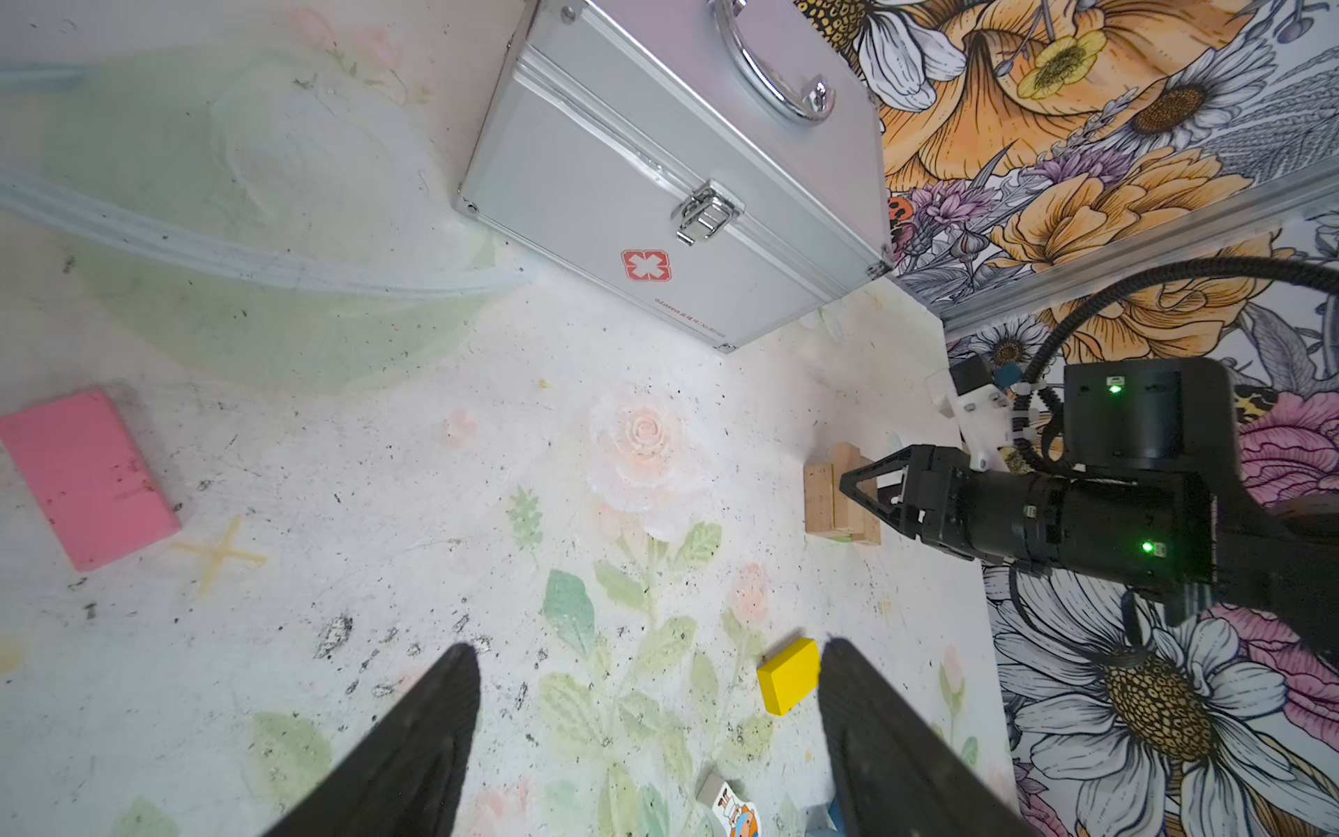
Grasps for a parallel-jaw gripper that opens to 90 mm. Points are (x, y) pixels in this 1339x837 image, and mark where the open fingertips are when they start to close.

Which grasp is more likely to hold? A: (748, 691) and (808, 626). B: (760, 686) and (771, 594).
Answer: A

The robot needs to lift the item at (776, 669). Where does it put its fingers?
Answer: [[759, 713], [802, 626]]

